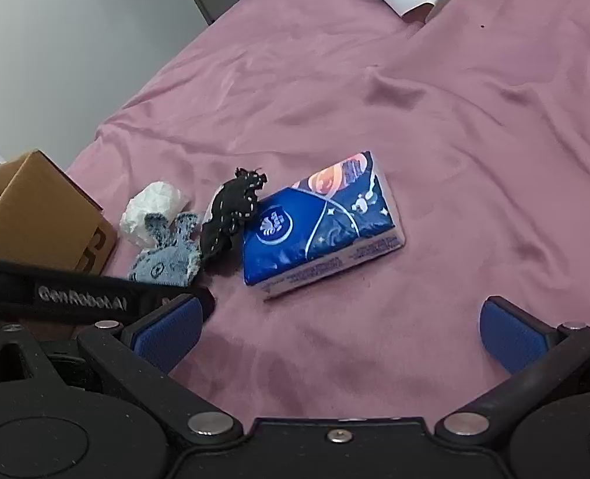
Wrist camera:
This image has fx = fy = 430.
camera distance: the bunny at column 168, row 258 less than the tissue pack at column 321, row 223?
No
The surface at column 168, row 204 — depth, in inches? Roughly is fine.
11 in
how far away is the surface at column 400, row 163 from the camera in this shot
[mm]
220 mm
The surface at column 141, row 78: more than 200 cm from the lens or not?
No
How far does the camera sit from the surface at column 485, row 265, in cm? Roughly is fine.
16 cm
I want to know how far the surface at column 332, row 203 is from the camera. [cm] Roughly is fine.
19 cm
